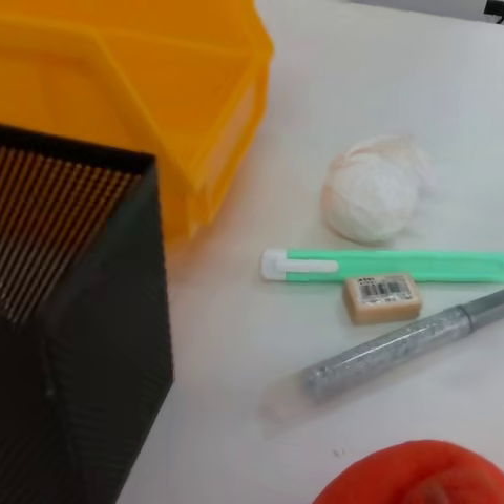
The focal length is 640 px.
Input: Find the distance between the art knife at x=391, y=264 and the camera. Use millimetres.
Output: 315
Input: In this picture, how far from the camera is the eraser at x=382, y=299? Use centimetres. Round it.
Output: 29
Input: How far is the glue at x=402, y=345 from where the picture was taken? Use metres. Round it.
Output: 0.28
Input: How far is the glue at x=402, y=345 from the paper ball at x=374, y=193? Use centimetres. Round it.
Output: 8
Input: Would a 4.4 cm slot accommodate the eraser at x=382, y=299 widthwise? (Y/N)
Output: Y
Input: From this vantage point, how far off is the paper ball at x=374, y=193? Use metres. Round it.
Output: 0.31
